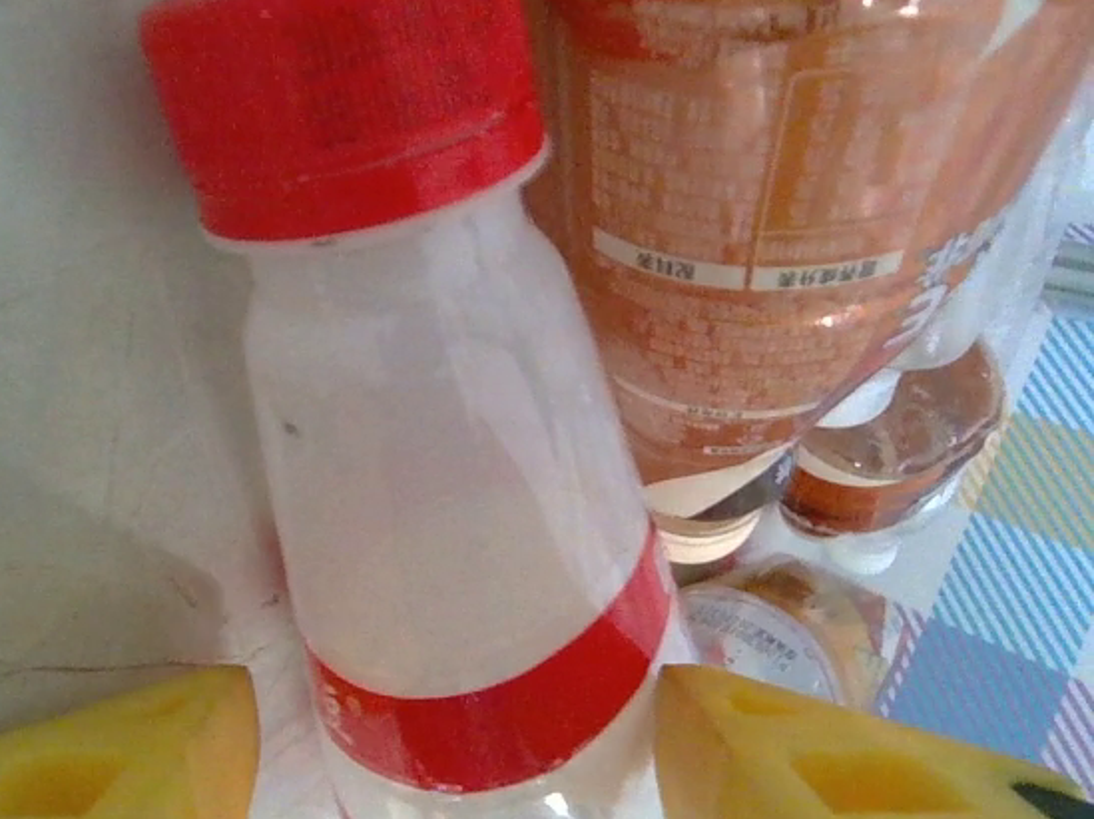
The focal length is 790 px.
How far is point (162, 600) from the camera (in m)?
0.09
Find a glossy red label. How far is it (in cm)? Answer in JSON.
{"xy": [489, 738], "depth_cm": 8.0}
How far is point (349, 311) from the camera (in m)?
0.06
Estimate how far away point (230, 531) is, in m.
0.09
